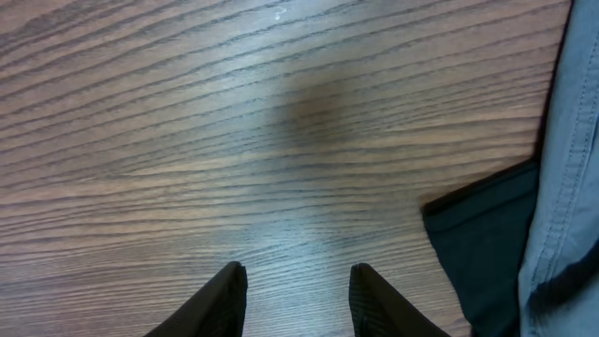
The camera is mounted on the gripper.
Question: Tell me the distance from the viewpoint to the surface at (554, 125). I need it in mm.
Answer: The surface at (554, 125) sits about 182 millimetres away.

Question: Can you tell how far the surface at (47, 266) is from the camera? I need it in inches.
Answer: The camera is 9.2 inches from the surface at (47, 266).

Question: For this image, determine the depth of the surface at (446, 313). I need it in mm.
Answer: The depth is 244 millimetres.

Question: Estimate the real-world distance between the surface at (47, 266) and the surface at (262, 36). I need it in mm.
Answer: 239 millimetres or so.

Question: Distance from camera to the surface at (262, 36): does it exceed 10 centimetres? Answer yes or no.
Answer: Yes.

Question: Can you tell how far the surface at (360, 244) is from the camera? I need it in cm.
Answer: Depth: 22.3 centimetres.

